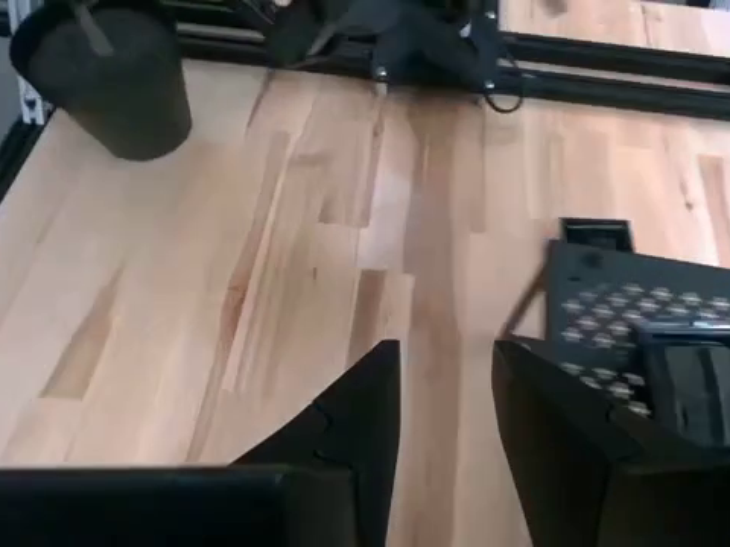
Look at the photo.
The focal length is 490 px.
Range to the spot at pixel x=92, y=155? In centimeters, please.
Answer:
47.0
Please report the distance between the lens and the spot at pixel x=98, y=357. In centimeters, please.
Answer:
38.2
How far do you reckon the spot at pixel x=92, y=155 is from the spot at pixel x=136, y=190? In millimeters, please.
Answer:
62
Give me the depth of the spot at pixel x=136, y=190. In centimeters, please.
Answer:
45.2
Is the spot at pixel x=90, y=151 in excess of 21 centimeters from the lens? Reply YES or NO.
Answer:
YES.
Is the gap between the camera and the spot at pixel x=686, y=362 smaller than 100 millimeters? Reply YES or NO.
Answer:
NO.
